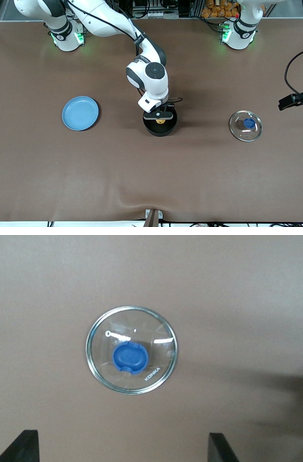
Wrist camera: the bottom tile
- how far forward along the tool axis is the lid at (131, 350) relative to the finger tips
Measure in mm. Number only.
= 332
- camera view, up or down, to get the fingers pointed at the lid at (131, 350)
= up
